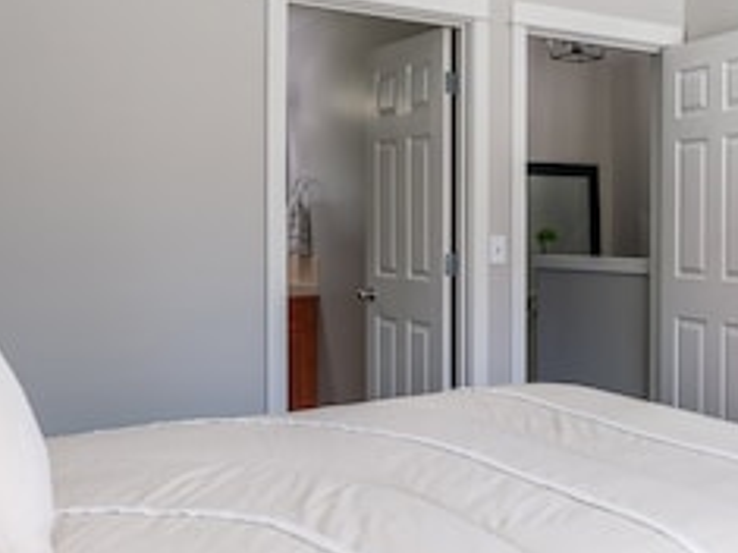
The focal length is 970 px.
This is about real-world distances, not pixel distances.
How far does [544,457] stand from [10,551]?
2.70 ft

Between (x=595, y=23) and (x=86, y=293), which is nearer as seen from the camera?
(x=86, y=293)

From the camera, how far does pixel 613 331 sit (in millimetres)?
4678

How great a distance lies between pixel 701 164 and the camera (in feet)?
12.4

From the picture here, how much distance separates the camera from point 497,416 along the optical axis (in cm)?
208

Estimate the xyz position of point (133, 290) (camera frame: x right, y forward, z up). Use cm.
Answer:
(-72, 340, -4)

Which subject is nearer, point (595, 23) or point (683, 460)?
point (683, 460)

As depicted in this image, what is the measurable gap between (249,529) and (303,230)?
4.28 meters

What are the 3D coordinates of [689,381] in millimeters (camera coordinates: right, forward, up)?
(1341, 3889, -446)

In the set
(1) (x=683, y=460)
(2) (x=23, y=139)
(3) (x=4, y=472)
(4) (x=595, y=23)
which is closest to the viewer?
(3) (x=4, y=472)

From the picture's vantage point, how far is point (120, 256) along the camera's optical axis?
3385mm

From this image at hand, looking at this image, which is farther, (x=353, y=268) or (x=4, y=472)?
(x=353, y=268)

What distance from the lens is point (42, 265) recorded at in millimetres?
3300

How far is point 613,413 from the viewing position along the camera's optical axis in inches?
80.5

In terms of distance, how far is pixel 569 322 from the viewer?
5050 mm

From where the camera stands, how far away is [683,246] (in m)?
3.90

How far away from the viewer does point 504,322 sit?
3893 mm

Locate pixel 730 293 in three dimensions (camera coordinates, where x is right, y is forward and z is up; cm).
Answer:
(142, 363, -7)

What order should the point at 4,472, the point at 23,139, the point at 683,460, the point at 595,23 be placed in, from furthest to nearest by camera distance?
the point at 595,23 > the point at 23,139 > the point at 683,460 > the point at 4,472

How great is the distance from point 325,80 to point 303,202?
2.28 ft

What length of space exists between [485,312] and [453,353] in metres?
0.21

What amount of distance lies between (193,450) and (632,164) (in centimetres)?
417

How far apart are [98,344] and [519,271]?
1.55 metres
